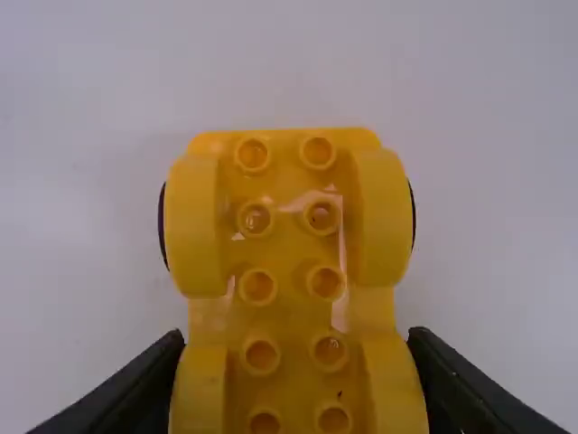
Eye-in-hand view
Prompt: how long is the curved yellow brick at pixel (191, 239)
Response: Roughly 0.030 m.

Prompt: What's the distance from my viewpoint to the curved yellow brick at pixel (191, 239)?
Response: Roughly 0.067 m.

